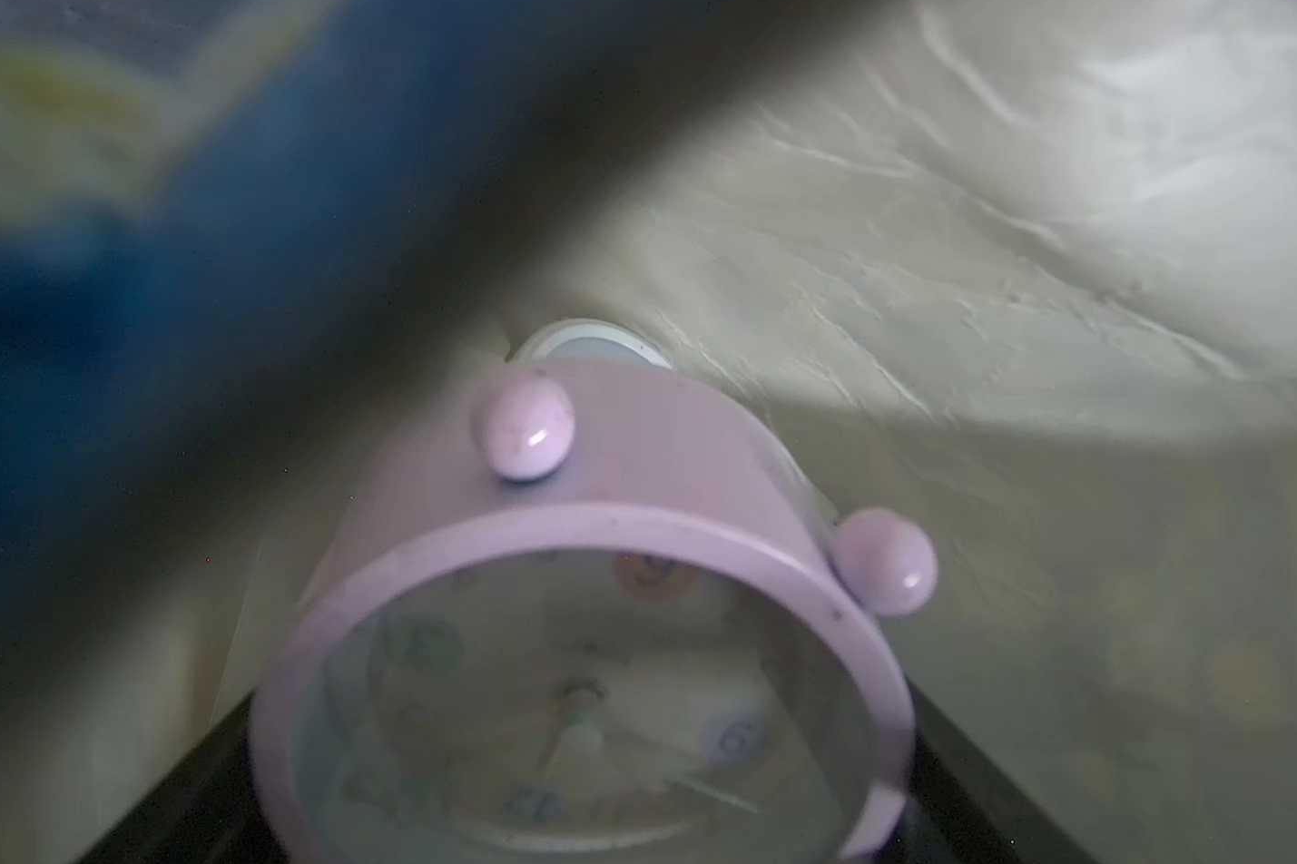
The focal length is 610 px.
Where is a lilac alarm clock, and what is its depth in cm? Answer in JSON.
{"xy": [584, 663], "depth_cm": 8.6}
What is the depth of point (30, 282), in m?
0.25
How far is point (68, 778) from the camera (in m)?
0.21
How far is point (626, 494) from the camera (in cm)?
6.4
